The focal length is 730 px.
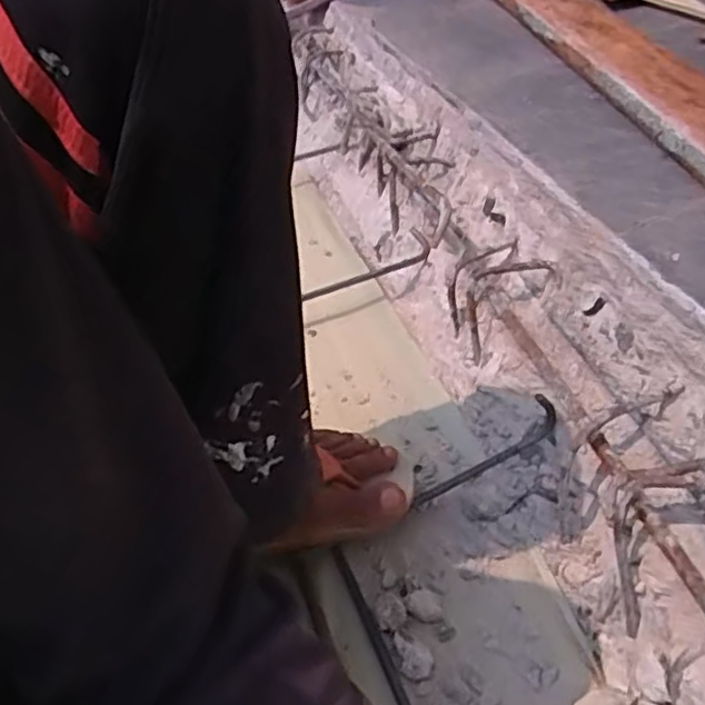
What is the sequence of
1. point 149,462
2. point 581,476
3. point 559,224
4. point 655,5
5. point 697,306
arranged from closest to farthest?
1. point 149,462
2. point 697,306
3. point 581,476
4. point 559,224
5. point 655,5

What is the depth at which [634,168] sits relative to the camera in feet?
1.873

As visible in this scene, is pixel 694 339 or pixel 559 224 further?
pixel 559 224

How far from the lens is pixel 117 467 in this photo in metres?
0.239

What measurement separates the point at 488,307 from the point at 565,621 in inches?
9.83

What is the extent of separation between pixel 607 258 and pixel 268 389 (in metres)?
0.282

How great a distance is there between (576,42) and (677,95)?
16.5 cm

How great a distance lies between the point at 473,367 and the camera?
0.610 m

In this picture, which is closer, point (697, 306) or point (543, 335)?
point (697, 306)

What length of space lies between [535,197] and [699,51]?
0.909ft

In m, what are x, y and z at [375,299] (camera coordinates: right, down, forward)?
(0.024, -0.053, 0.731)

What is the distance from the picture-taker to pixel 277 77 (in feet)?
1.015

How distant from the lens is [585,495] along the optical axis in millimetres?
509

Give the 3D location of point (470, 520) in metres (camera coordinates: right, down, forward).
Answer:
(0.088, 0.123, 0.534)

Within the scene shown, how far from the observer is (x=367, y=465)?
52.9cm

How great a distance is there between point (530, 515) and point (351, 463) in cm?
13.4

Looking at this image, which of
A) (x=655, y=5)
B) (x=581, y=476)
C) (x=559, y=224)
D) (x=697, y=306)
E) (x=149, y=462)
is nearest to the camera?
(x=149, y=462)

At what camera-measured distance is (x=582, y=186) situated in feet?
1.867

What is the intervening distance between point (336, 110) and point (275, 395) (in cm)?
61.4

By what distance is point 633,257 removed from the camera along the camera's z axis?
50.0 centimetres

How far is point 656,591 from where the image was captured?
1.439 feet

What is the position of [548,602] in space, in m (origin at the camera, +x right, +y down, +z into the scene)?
(0.131, 0.165, 0.482)

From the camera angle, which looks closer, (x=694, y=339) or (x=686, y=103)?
(x=694, y=339)
